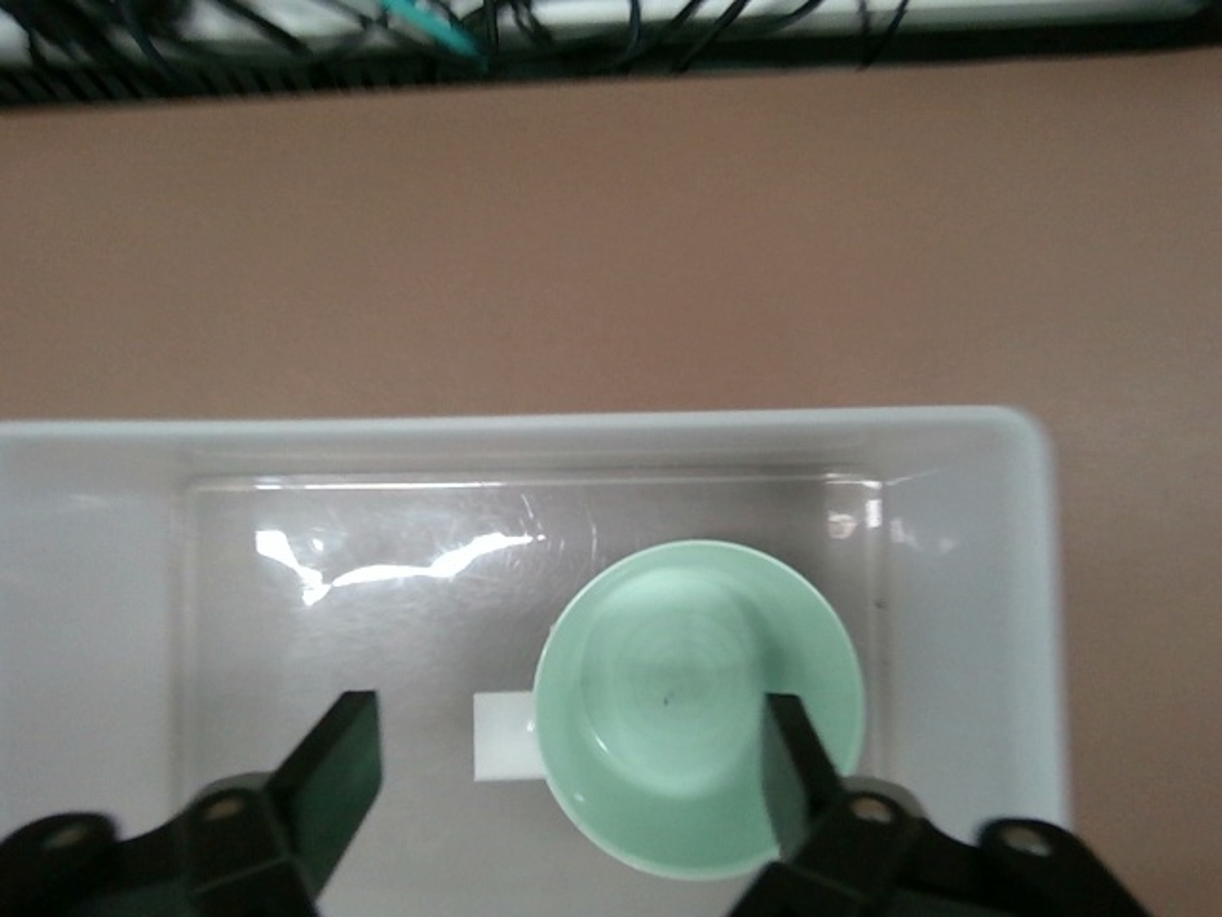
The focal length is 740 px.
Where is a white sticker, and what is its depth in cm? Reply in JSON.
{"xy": [503, 738], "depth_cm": 30.7}
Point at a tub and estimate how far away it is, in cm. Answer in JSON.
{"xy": [1032, 574], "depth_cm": 22.2}
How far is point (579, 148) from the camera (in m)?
0.324
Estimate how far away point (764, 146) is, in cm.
32.8
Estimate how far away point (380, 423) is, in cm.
21.3
